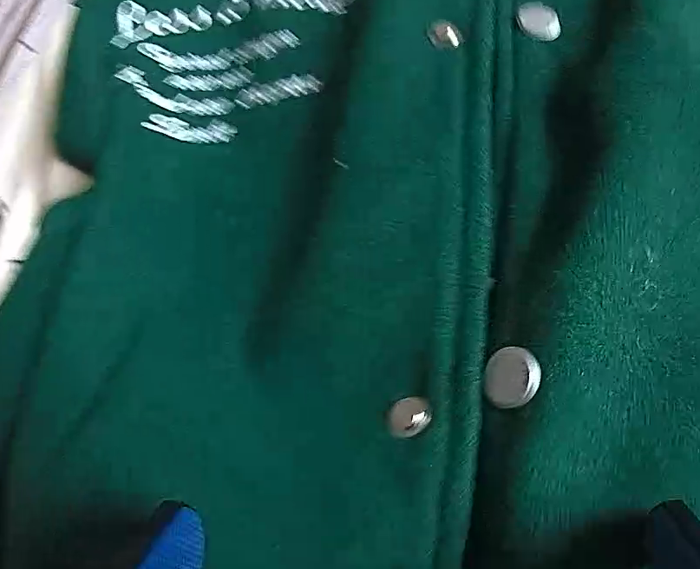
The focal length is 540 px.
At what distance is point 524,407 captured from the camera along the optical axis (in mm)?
121

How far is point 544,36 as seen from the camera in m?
0.159

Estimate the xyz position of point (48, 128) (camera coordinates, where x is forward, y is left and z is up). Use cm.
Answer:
(25.4, 16.9, 9.0)

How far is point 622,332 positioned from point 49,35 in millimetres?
382

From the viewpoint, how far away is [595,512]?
0.108 meters

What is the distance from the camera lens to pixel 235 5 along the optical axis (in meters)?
0.218

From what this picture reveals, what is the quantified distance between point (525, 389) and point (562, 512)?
0.103 ft

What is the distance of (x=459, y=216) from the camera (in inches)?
5.69

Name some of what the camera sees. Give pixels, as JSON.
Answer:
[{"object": "green varsity jacket", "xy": [592, 278]}]

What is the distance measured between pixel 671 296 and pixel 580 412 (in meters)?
0.040

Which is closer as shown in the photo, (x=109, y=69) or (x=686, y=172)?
(x=686, y=172)

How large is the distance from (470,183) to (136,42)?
0.178 meters

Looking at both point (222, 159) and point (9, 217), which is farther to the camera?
point (9, 217)

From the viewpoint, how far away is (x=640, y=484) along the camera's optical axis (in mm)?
107

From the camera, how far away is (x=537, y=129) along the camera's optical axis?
0.151m

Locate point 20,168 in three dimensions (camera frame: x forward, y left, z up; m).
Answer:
(0.255, 0.187, 0.070)

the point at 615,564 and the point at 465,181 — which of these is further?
the point at 465,181

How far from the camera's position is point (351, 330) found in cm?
14.6
